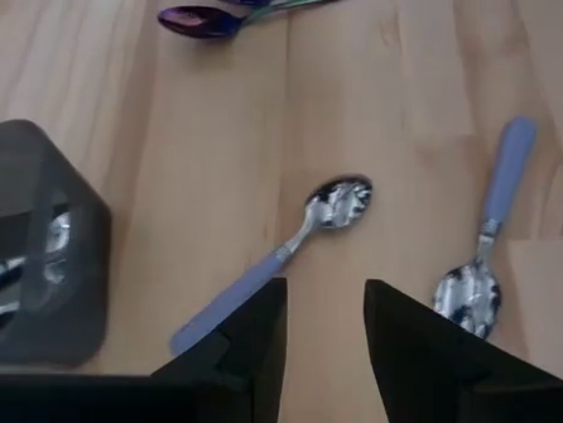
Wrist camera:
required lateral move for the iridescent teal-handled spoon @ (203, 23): left
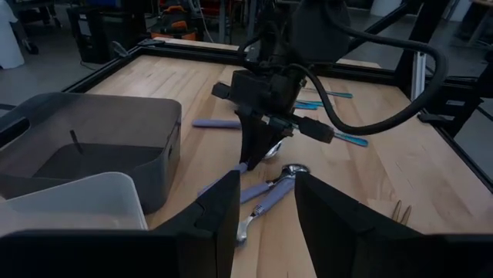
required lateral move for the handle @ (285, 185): right
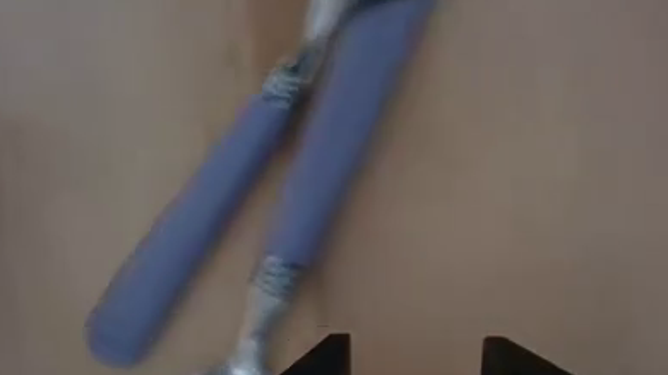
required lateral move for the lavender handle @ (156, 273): left
